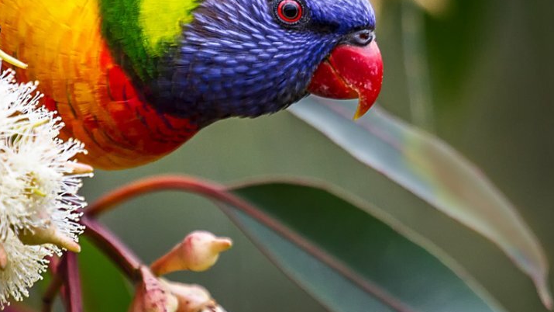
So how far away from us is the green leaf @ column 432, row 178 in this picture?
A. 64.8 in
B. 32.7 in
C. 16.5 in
C
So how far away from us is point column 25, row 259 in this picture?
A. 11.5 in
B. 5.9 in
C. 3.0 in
A
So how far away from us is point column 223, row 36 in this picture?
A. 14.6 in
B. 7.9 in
A
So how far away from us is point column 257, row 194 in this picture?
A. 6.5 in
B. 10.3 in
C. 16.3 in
C
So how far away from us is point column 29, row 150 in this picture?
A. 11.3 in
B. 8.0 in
A
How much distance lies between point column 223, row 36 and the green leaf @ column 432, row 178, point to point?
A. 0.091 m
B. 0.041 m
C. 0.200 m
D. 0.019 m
A
